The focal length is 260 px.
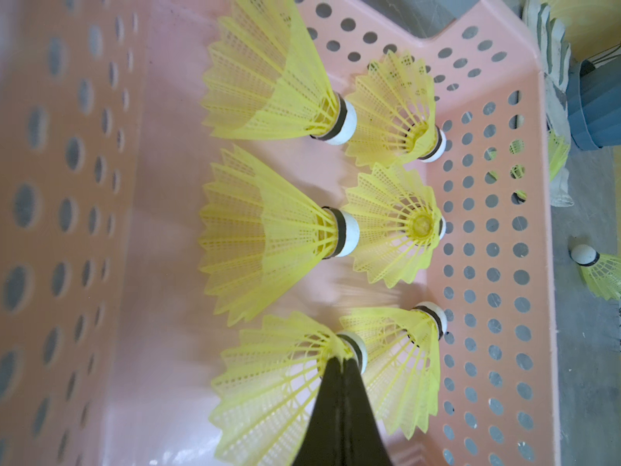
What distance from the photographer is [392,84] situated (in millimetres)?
146

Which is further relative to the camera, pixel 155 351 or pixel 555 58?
pixel 555 58

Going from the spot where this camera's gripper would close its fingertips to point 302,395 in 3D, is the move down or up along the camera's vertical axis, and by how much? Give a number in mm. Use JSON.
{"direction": "down", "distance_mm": 32}

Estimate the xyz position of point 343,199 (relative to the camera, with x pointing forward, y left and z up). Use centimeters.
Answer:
(16.7, -2.2, 2.1)

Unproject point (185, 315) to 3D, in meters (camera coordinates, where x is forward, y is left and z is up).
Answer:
(0.129, 0.057, -0.035)

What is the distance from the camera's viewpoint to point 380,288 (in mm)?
179

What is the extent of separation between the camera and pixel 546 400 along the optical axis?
0.13 m

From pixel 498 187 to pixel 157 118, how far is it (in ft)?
0.64

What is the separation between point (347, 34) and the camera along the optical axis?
0.14 m

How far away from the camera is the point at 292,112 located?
0.381 feet

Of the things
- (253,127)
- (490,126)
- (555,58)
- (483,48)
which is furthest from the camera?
(555,58)

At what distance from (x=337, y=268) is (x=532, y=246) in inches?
4.50

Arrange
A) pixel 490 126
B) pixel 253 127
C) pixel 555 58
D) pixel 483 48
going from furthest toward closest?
pixel 555 58 > pixel 490 126 > pixel 483 48 > pixel 253 127

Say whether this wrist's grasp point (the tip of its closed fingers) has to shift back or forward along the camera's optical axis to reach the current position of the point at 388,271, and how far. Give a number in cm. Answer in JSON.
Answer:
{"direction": "forward", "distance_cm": 5.1}

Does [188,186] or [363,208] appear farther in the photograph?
[363,208]

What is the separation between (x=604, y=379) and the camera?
1.240 ft

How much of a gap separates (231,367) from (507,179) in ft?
0.61

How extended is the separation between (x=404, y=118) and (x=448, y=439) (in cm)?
20.4

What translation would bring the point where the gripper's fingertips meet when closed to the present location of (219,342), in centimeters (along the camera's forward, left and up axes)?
(3.8, 5.4, -0.2)

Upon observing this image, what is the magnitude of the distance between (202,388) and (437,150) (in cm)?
19.5

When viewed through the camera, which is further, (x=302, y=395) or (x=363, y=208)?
(x=363, y=208)

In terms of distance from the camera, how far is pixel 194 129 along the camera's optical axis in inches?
5.21

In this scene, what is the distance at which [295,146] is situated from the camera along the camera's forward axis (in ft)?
0.51

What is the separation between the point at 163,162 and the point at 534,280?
0.20m

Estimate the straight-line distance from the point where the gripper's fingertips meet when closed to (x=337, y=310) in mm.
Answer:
68

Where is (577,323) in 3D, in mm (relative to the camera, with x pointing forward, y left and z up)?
(339, -384, -122)

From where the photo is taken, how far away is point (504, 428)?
14.6 centimetres
